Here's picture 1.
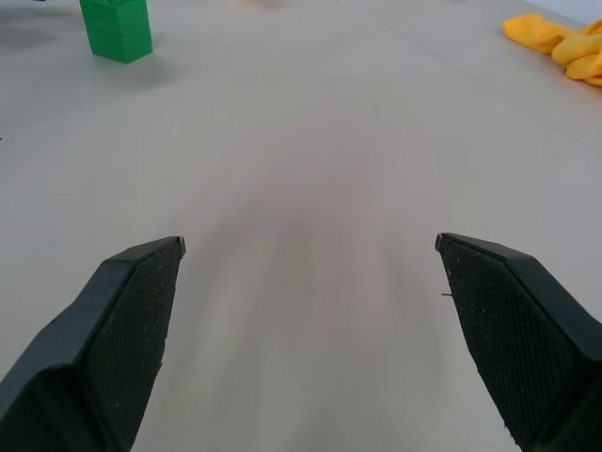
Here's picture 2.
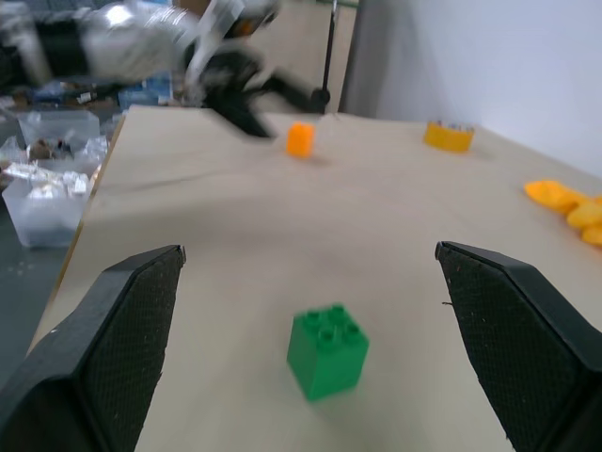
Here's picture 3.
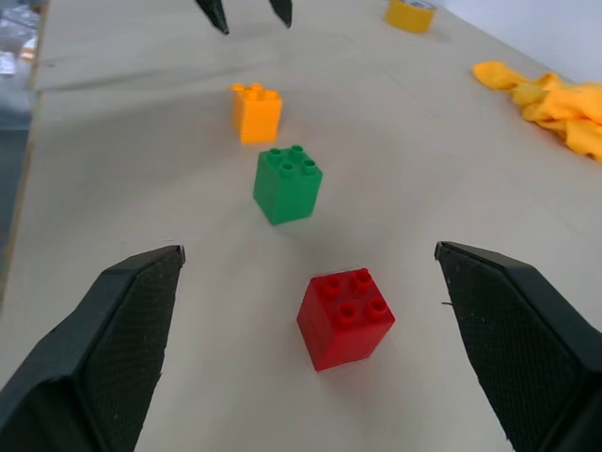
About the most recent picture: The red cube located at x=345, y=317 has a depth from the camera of 163 mm.
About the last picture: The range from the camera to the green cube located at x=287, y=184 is 226 mm.
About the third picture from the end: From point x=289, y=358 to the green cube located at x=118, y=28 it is 254 mm.
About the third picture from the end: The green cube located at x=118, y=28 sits 257 mm from the camera.
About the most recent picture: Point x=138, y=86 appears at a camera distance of 349 mm.
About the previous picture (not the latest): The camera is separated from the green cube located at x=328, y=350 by 191 mm.
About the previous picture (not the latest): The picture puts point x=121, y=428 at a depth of 65 mm.
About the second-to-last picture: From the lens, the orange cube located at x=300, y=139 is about 534 mm away.
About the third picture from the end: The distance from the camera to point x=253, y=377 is 126 mm.
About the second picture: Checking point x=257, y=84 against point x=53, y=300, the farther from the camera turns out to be point x=257, y=84.
